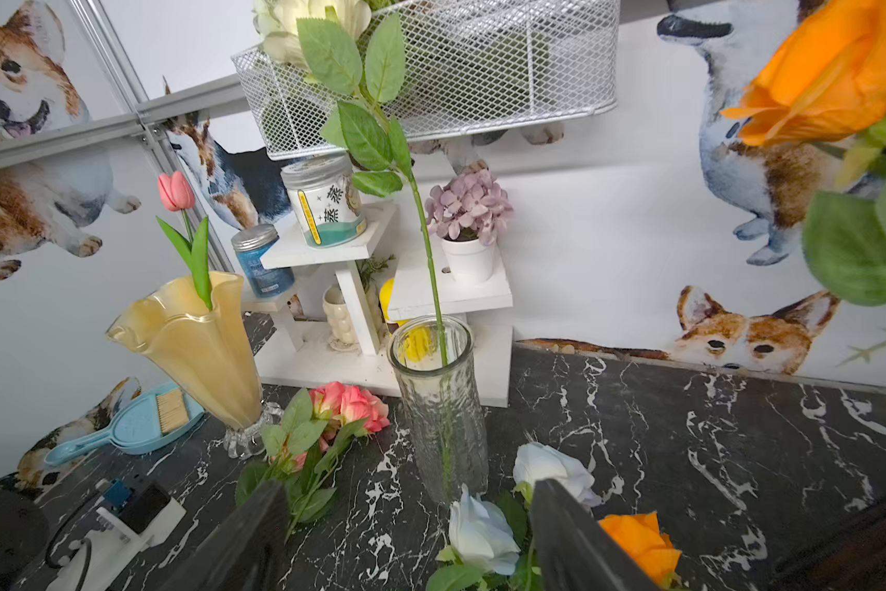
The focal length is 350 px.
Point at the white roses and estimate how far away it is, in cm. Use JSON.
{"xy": [482, 533], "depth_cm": 29.9}
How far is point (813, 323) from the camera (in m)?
0.415
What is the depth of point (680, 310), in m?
0.470
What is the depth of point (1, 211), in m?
0.523
